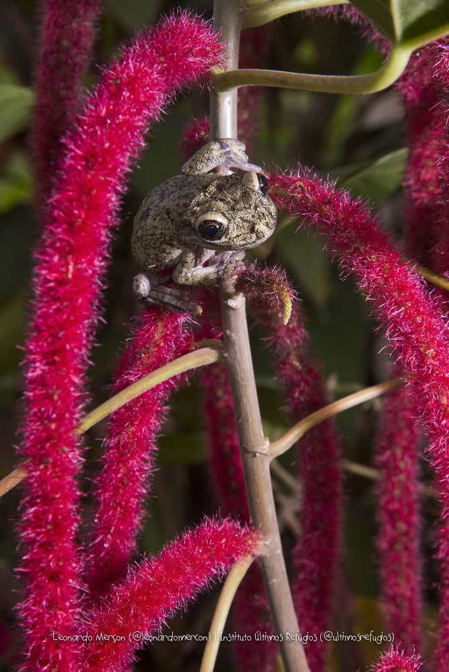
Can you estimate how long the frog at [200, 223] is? 1.9 inches
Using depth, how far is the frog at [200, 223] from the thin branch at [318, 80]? 1.9 inches
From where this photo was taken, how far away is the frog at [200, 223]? 10.9 inches
